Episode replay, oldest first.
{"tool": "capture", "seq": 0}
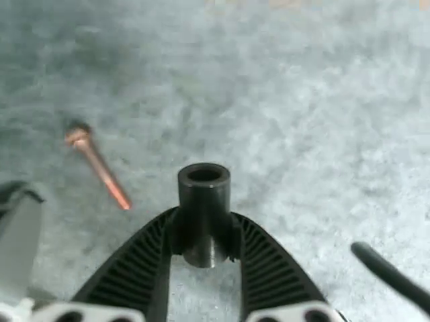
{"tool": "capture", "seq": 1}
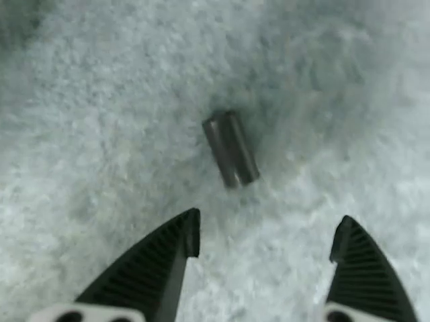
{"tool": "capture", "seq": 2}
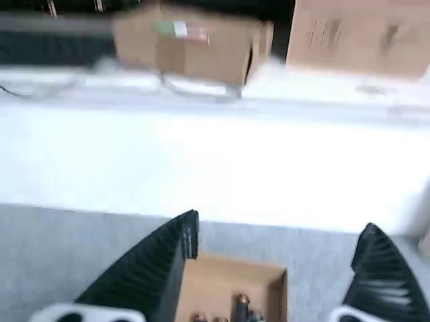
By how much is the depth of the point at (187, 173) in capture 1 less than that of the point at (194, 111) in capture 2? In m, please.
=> 0.281
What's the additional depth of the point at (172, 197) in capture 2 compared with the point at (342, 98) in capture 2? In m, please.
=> 0.164
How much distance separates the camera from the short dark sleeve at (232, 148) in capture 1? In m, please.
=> 0.145
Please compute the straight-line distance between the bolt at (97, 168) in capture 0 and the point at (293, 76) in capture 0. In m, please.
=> 0.161
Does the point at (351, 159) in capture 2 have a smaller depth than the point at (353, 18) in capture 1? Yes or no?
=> No.
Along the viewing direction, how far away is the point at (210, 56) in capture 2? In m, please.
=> 0.366
